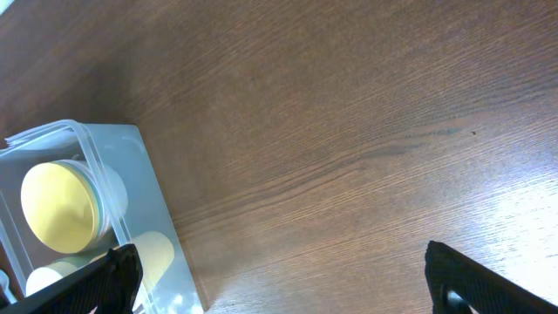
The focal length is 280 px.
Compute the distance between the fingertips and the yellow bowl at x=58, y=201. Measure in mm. 382 mm
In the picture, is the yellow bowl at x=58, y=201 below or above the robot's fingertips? Above
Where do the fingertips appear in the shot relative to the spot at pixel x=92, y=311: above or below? Above
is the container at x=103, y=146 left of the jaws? Yes
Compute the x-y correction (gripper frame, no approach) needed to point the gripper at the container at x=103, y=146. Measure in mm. Left by 194 mm, then down by 49 mm
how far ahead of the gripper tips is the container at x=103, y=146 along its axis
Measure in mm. 215 mm
